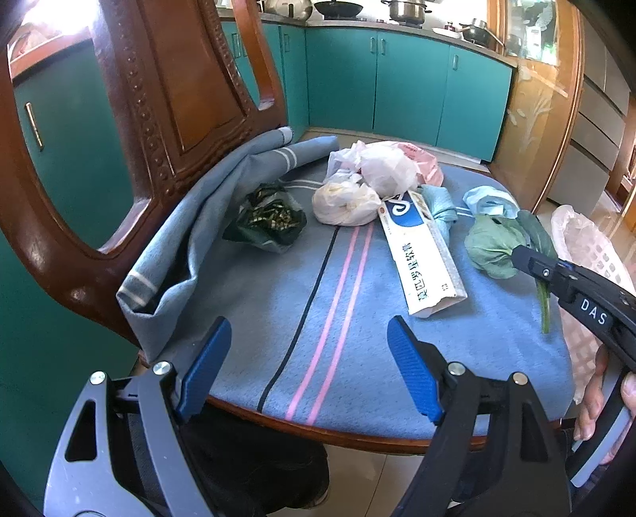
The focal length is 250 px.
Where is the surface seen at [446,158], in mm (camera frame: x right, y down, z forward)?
(896, -633, 1299)

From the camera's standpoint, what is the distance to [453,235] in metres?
0.245

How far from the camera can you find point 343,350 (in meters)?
0.173

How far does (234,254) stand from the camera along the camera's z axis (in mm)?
244

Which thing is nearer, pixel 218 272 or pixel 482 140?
pixel 218 272

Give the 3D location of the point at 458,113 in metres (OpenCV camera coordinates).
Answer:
(0.927, -0.879, 1.100)

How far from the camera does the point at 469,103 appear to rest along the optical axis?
1.016 metres

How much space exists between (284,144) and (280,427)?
328 millimetres

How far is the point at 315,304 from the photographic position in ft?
0.666

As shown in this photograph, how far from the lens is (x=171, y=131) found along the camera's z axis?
6.58 inches

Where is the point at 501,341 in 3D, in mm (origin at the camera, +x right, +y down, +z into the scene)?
(171, 76, 156)

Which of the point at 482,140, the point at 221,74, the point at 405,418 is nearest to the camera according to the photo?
the point at 405,418

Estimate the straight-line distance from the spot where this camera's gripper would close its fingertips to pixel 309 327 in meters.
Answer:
0.062

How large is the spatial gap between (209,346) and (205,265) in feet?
0.543

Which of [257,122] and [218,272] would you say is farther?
[257,122]

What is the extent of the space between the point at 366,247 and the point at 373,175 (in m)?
0.077

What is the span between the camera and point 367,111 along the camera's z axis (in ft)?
4.298

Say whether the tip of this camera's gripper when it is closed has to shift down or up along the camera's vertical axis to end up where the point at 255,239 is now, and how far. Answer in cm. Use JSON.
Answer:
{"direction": "up", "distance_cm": 5.0}

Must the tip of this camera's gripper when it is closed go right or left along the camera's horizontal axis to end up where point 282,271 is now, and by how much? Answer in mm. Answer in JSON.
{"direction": "left", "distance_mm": 23}

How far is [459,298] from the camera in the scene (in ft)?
0.536

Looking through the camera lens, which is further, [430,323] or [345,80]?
[345,80]

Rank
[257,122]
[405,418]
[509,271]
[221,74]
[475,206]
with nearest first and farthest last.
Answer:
[405,418], [509,271], [221,74], [475,206], [257,122]

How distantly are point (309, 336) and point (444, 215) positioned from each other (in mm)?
186

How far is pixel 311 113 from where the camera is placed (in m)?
1.420

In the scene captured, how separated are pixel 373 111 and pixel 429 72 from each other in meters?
0.460

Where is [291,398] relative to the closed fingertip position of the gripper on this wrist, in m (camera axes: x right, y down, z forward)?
(-0.011, 0.060, 0.013)

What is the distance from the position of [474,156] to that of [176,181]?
68.96 inches
